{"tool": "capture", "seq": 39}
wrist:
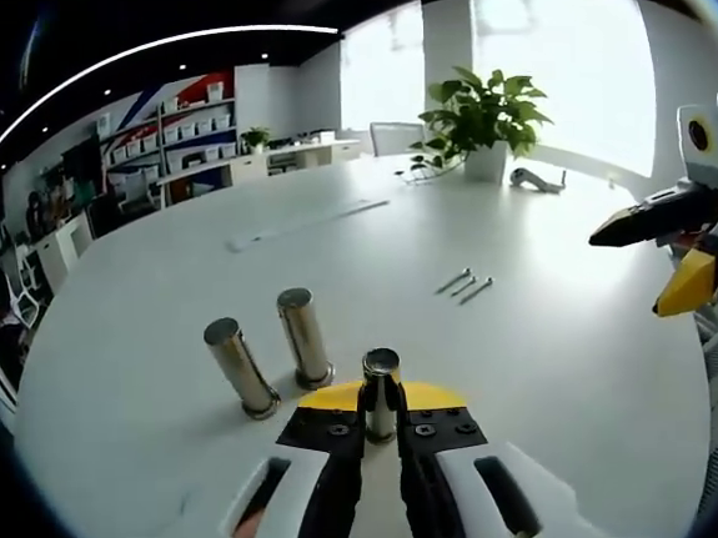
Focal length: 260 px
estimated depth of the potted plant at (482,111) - 0.573 meters
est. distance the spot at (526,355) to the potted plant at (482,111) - 0.678 meters
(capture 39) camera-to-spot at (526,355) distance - 0.160 meters
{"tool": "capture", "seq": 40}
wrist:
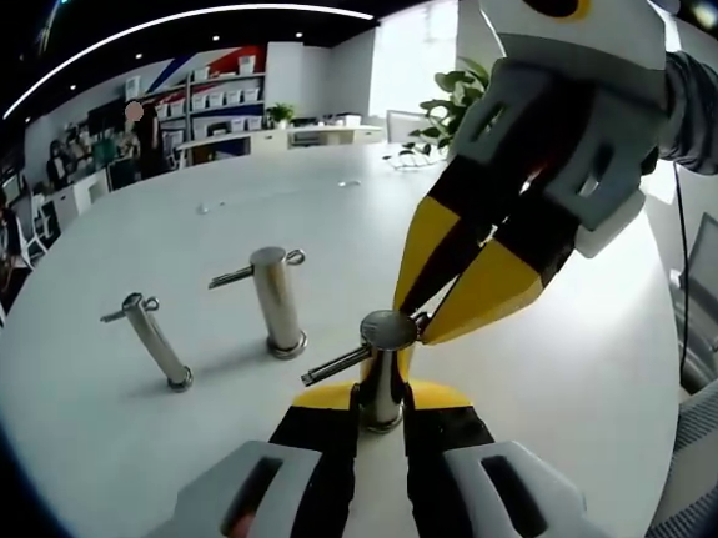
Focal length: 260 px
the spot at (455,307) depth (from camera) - 0.084 meters
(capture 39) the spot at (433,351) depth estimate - 0.178 meters
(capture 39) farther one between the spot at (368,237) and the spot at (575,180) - The spot at (575,180)
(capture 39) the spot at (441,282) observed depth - 0.252 meters
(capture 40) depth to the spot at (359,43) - 3.500 meters
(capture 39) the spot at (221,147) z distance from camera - 4.056 meters
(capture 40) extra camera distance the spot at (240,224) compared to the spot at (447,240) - 0.226 meters
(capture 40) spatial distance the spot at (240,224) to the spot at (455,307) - 0.307 meters
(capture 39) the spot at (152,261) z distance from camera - 0.343 meters
